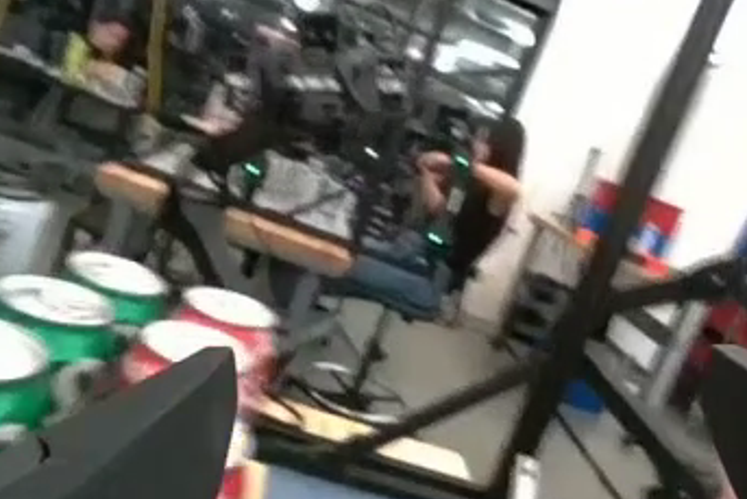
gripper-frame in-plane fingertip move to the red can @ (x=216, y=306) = 0.122m to the left; 0.114m down
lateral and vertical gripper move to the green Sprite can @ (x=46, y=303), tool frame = 0.180m to the left; 0.079m down
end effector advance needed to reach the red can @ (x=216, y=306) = 0.284m
